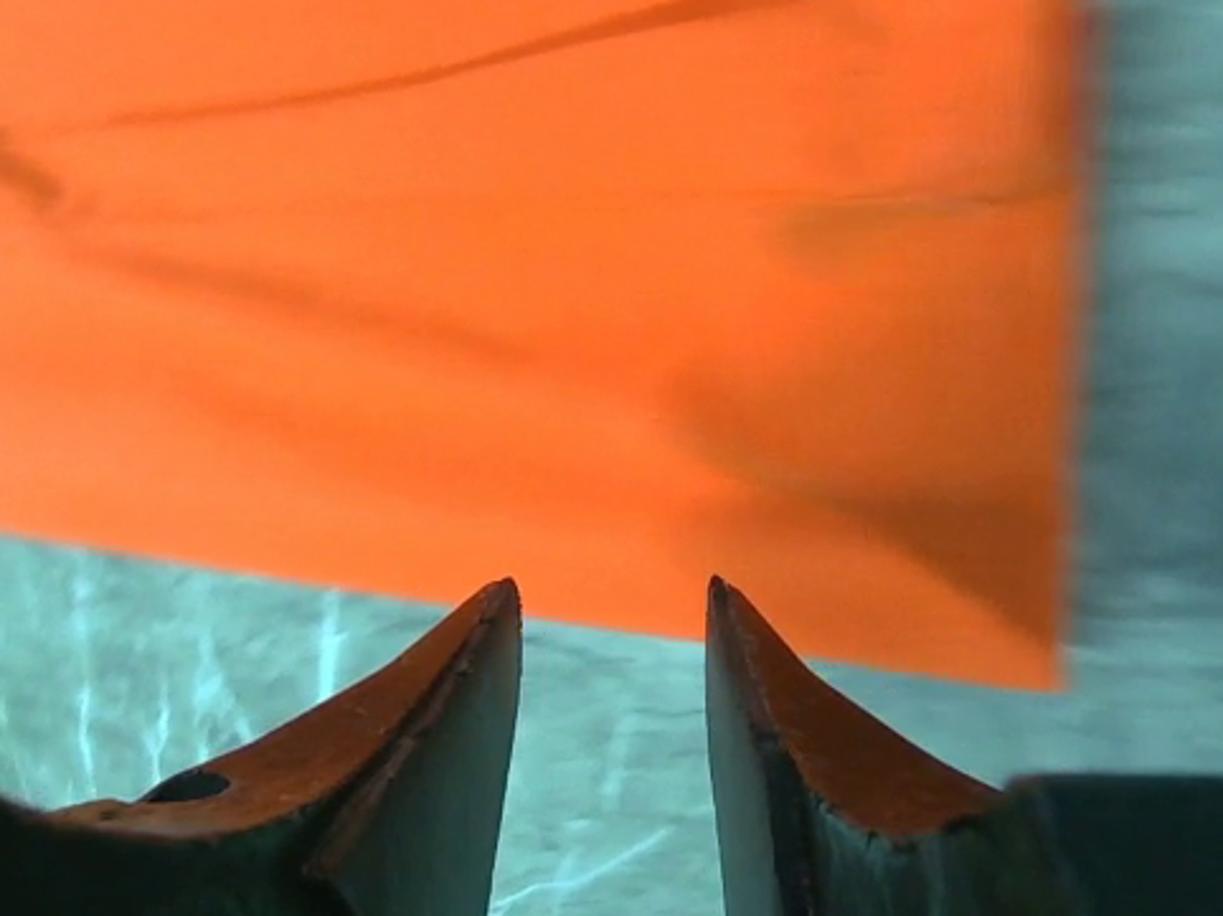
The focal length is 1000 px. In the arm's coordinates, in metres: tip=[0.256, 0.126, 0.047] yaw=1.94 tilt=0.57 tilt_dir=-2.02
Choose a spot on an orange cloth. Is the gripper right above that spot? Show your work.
Orange cloth: pixel (417, 237)
Going straight down, the gripper lands at: (697, 504)
Gap right in the image ≈ -0.050 m
Gap up in the image ≈ 0.044 m
Image right, in the arm's axes = (cos(yaw), sin(yaw)) = (cos(1.94), sin(1.94)) = (-0.361, 0.933)
Image up, in the arm's axes = (-sin(yaw), cos(yaw)) = (-0.933, -0.361)
Move = gap right × image right + gap up × image up = -0.050 × (-0.361, 0.933) + 0.044 × (-0.933, -0.361) = (-0.023, -0.063) m
New position = tip + move = (0.256, 0.126) + (-0.023, -0.063) = (0.233, 0.063) m
Distance to move = √((-0.023)² + (-0.063)²) = 0.067 m
Lined up (within 0.02 m)? 0.067 ≥ 0.02, so no
